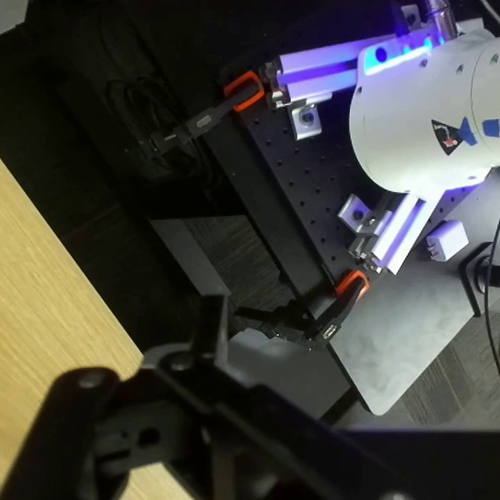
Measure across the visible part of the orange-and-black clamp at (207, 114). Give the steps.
Physical span ≈ 13.8 cm
Edges: (153, 149), (260, 81)
Span in the image = sqrt((260 - 153)^2 + (149 - 81)^2) = 127 px
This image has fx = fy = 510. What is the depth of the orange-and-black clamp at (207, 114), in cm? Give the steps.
Distance = focal length * physical span / span in the image = 510 * 13.8 / 127 = 55.4 cm
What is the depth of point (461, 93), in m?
0.44
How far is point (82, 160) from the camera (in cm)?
119.3
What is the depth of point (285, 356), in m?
1.12
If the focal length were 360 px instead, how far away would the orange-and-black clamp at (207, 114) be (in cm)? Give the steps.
Distance = focal length * physical span / span in the image = 360 * 13.8 / 127 = 39.1 cm
